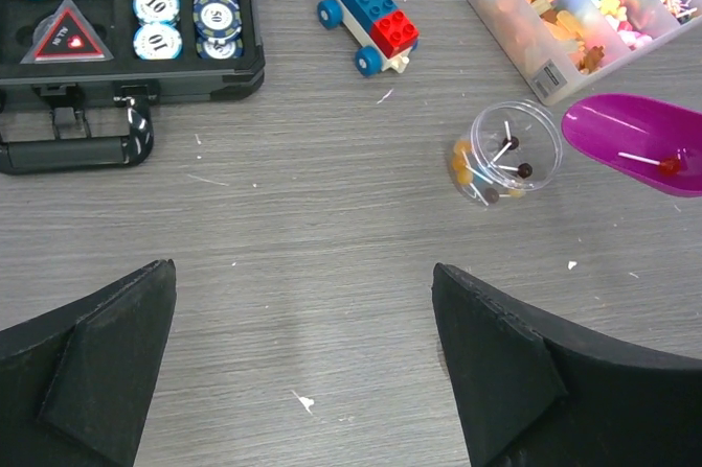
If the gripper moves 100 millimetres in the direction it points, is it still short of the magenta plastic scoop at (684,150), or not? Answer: yes
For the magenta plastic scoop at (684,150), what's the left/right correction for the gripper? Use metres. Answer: right 0.276 metres
